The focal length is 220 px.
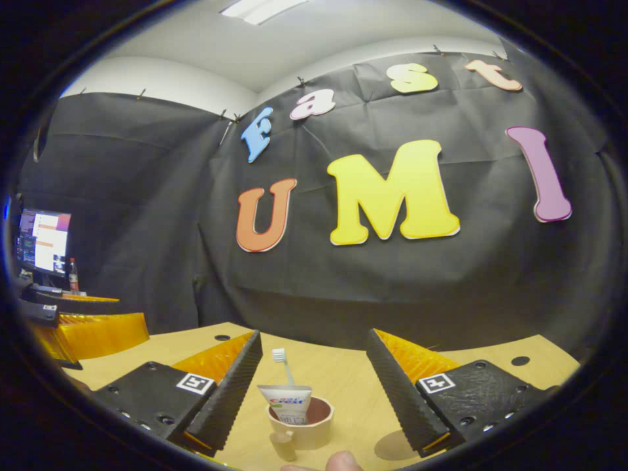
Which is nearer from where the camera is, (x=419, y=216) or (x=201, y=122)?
(x=419, y=216)

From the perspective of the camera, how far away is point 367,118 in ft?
2.119

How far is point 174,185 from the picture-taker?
3.473 feet

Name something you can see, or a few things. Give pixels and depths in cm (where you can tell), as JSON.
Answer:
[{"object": "toothbrush", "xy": [279, 355]}, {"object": "toothpaste", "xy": [287, 402]}, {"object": "desktop", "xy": [348, 379], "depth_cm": 34.8}]

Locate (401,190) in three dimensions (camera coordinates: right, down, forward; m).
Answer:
(0.241, -0.142, 0.531)

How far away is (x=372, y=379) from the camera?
0.333 metres

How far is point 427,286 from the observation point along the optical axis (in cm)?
43.9

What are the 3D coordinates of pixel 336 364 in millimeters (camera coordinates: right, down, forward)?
(54, 363, 425)

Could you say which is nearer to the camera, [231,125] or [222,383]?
[222,383]

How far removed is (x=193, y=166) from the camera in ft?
3.805

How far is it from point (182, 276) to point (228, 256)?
417 millimetres

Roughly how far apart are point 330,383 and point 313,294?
31.5 cm

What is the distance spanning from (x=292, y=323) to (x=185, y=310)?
762 mm

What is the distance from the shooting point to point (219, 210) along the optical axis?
103.0 cm

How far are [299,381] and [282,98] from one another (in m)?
1.470

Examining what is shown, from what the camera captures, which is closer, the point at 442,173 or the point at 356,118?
the point at 442,173

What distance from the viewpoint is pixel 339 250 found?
23.52 inches

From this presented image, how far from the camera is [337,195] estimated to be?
0.653 m
